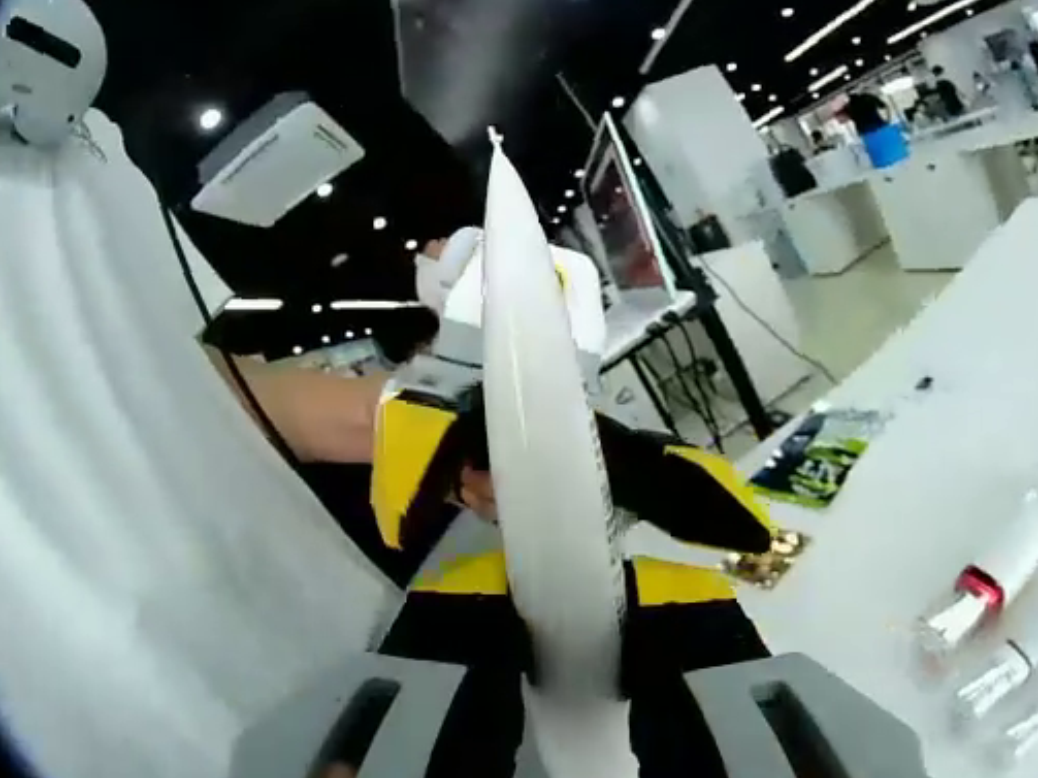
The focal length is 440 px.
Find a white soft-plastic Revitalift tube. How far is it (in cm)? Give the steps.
Location: (552, 483)
Edge pixels: (495, 499), (608, 483)
Span in pixels = sqrt((608 - 495)^2 + (499 - 483)^2) = 114 px
Physical span: about 2.3 cm
Distance from the camera = focal length * physical span / span in pixels = 440 * 2.3 / 114 = 8.9 cm
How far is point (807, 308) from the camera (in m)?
2.891
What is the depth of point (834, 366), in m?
1.959
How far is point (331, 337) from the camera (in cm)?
484.0
